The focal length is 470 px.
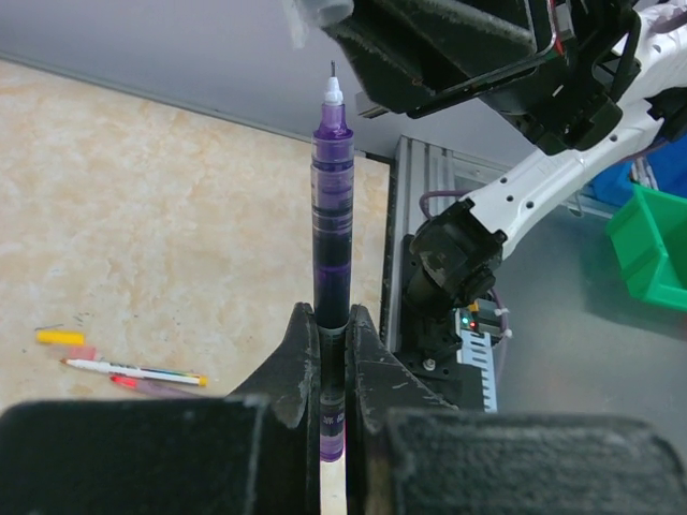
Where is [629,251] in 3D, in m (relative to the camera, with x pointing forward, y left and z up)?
(0.674, -0.415, 0.009)

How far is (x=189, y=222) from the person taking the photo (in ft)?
1.827

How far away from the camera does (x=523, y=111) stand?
0.852 feet

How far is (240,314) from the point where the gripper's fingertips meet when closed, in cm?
37.2

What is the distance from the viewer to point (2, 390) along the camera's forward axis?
15.73 inches

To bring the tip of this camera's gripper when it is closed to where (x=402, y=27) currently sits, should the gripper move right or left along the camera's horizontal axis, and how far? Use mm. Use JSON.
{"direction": "right", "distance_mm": 18}

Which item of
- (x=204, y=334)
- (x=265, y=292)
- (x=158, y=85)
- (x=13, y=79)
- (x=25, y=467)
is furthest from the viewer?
(x=158, y=85)

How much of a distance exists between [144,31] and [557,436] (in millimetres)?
777

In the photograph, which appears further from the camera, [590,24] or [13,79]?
[13,79]

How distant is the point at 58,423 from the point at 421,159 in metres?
0.741

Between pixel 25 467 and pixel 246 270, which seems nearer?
pixel 25 467

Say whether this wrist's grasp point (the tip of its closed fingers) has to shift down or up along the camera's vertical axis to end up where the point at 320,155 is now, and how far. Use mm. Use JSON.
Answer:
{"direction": "up", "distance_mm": 41}

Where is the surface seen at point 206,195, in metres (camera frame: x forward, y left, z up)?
(0.590, 0.175, 0.079)

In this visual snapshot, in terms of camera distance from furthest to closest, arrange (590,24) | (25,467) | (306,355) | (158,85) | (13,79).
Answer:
(158,85) > (13,79) > (590,24) > (306,355) > (25,467)

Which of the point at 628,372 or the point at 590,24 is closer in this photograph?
the point at 590,24

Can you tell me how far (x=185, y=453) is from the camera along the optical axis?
3.2 centimetres

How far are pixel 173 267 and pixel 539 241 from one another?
1.683 feet

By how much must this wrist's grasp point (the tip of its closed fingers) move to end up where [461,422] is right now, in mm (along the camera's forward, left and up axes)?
(-115, -11, 7)

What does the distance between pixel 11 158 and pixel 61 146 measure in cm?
5.7

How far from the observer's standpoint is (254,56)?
67.4 centimetres

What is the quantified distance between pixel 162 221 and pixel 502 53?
489mm

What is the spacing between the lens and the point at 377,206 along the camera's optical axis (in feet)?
2.152

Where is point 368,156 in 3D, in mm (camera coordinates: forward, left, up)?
(747, -40, 163)

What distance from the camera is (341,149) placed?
0.099m

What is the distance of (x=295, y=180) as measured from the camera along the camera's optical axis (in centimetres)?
64.4

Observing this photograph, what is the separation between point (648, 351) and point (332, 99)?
0.679 m

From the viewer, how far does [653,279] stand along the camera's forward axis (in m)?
0.616
